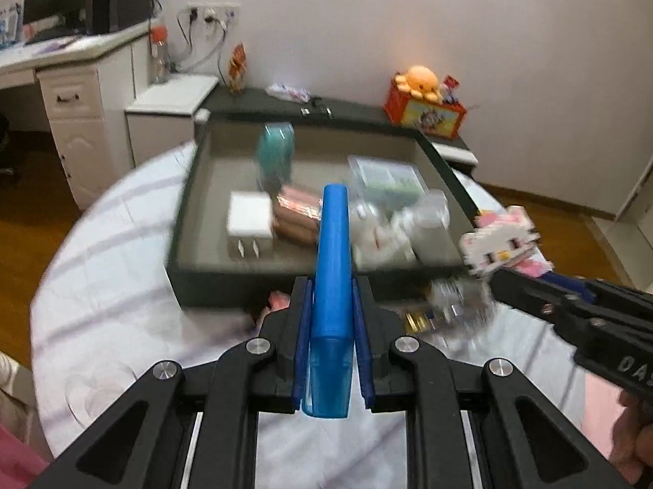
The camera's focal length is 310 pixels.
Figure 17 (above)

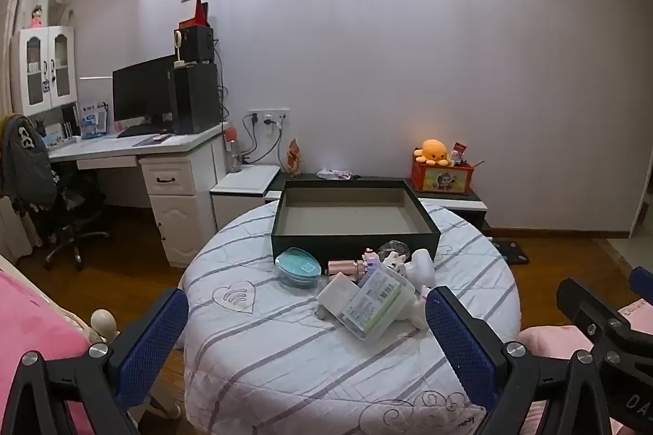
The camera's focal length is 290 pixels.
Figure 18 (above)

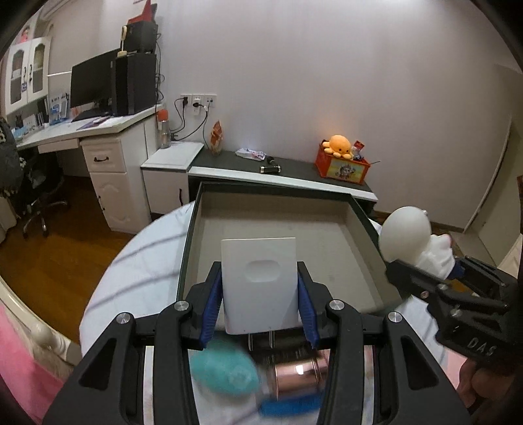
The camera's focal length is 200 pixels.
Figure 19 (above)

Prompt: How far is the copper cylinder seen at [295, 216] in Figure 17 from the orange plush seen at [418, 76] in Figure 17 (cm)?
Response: ~113.0 centimetres

